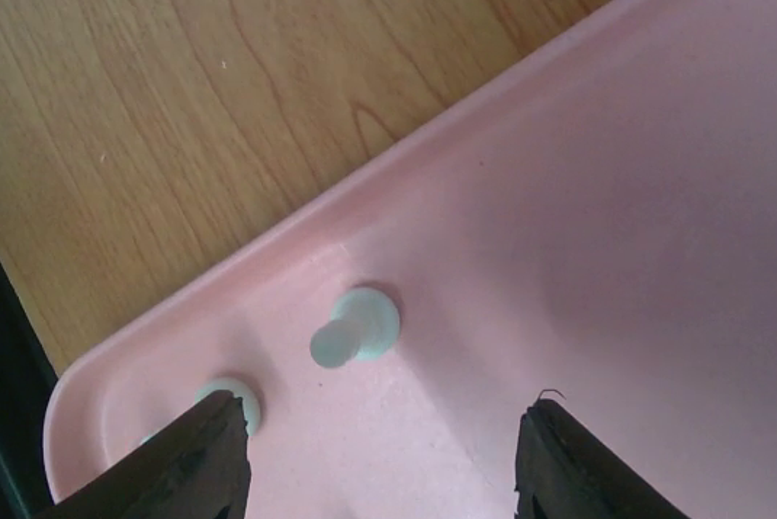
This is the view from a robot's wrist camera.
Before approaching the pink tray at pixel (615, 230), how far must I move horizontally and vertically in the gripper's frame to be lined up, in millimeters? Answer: Move 44 millimeters to the right and 24 millimeters up.
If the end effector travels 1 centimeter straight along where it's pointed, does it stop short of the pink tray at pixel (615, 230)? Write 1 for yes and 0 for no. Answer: 1
